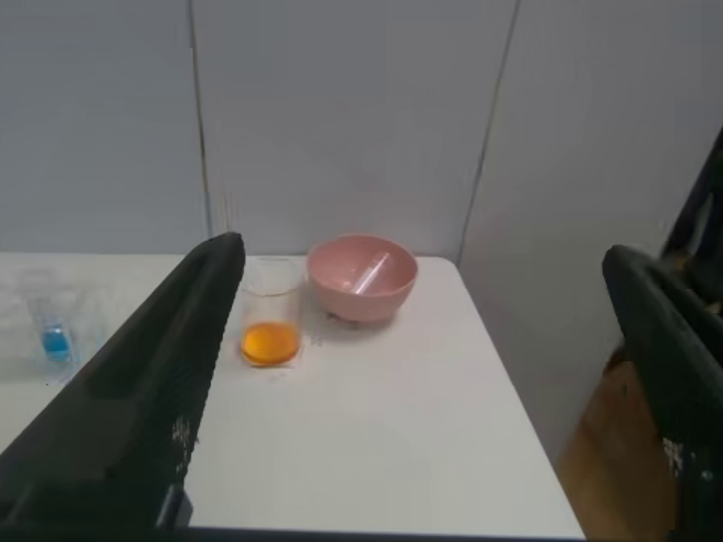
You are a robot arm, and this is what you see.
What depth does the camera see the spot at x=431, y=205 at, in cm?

76.8 centimetres

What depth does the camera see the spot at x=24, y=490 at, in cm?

6.3 centimetres

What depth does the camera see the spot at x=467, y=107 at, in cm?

68.7 centimetres

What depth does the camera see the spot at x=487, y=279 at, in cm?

86.6 centimetres

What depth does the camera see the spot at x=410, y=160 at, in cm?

72.0 centimetres

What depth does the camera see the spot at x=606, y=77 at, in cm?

68.5 centimetres

